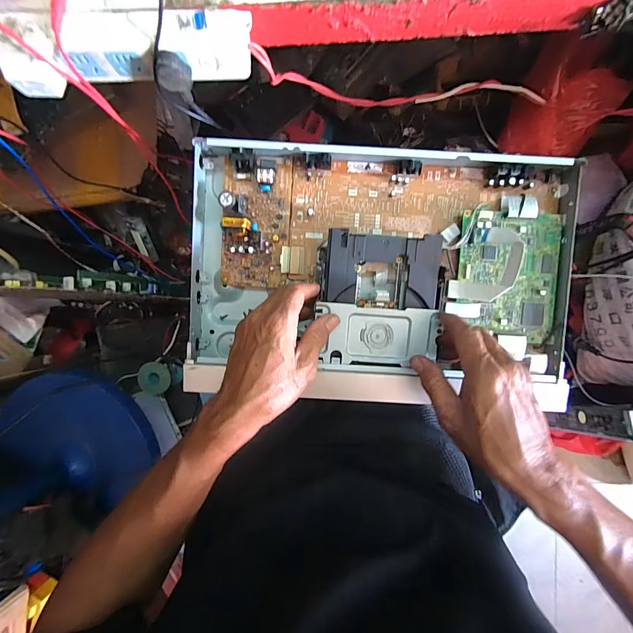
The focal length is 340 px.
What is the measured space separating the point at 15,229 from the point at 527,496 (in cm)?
76.6

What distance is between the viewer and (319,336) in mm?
347

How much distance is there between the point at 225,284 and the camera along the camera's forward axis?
1.320 feet

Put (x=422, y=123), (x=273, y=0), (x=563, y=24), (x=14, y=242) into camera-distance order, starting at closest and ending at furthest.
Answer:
(x=273, y=0), (x=563, y=24), (x=14, y=242), (x=422, y=123)

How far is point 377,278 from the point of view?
1.320ft

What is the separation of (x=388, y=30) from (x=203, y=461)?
0.435 meters

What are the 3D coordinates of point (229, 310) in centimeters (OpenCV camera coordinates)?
(-10.5, -0.8, 41.8)

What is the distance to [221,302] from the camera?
16.36 inches

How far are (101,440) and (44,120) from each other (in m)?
0.504

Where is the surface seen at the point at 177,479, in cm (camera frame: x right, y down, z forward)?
(-12.0, 14.0, 29.6)

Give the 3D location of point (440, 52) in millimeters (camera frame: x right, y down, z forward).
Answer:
(218, -464, 605)

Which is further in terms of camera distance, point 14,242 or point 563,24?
point 14,242

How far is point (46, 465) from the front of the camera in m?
0.557

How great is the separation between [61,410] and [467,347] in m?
0.610

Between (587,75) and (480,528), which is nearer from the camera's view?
(480,528)

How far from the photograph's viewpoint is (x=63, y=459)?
0.554m

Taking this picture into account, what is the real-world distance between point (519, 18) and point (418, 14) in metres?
0.099

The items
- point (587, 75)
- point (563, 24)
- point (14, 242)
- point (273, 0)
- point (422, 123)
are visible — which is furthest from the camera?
point (422, 123)

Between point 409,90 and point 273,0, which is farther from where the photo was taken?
point 409,90

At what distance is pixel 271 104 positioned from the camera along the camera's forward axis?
634mm

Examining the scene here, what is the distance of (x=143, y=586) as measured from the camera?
0.300 metres

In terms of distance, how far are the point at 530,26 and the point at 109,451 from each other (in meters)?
0.765

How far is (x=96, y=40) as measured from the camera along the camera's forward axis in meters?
0.305
